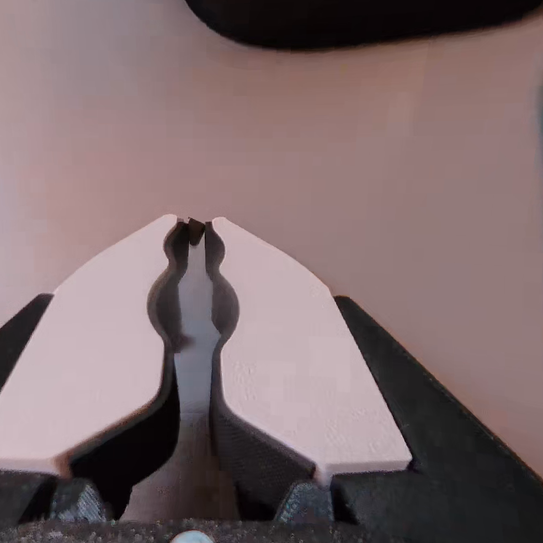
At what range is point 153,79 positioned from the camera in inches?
7.01

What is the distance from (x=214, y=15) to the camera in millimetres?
183

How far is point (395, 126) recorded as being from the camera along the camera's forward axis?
0.654 feet

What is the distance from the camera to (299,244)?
0.581 ft

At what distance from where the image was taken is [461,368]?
18.1 centimetres

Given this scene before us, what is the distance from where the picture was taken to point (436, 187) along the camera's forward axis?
197 mm

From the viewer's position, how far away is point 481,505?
2.58 inches

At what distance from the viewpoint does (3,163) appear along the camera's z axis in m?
0.15

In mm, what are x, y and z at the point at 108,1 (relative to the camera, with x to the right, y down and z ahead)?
(-73, -119, 181)

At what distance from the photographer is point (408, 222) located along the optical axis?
190 mm
